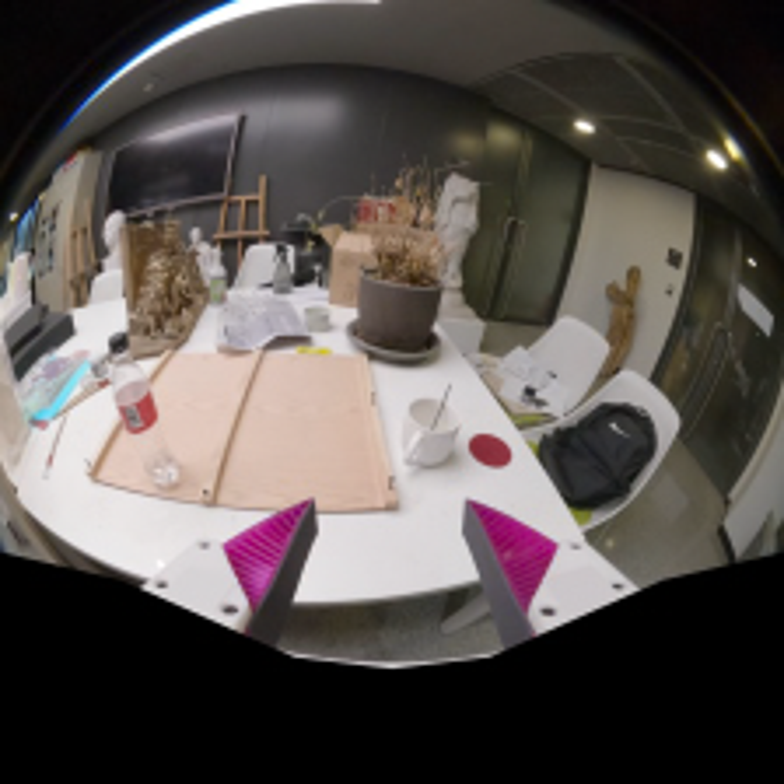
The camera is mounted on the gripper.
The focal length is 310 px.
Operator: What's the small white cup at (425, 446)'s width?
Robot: 8.2 cm
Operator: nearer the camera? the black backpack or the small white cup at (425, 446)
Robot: the small white cup
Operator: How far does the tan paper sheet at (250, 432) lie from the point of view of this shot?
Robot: 50.3 cm
